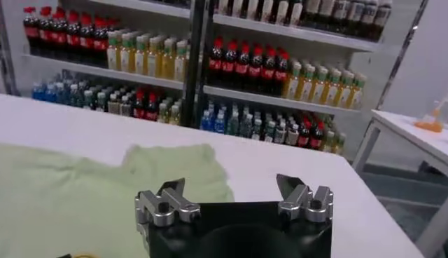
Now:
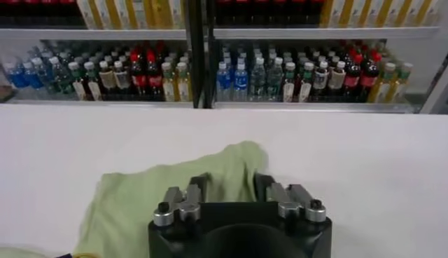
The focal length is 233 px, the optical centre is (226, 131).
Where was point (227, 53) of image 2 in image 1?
[211, 105]
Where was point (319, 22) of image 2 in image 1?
[280, 94]
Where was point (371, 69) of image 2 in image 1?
[317, 133]
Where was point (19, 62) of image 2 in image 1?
[42, 82]
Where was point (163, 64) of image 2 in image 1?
[160, 104]
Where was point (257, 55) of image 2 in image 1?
[234, 110]
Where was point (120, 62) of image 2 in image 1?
[126, 97]
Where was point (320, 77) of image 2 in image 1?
[279, 133]
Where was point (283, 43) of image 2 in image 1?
[256, 105]
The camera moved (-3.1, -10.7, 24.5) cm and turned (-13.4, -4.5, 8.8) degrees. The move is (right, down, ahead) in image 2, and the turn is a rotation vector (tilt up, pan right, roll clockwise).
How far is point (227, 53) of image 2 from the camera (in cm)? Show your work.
In image 1: (211, 105)
Lens distortion: small
Corrected for the turn = (211, 105) rotated by (13.4, 4.5, -8.8) degrees = (221, 49)
Shift in x = 221 − 227 = -6 px, too small to triangulate
Depth by eye ≈ 109.5 cm
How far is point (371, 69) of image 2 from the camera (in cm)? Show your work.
In image 1: (317, 133)
Lens distortion: small
Corrected for the turn = (317, 133) rotated by (13.4, 4.5, -8.8) degrees = (337, 60)
Shift in x = 337 − 371 = -34 px
Pixels from centre = 337 − 226 = 111 px
Depth = (focal length × move right − pixels from centre × move ahead) / shift = (233 × (-3.1) − 111 × 24.5) / (-34) = (-722.3 − 2719.5) / (-34) = -3441.8 / (-34) = 101.2 cm
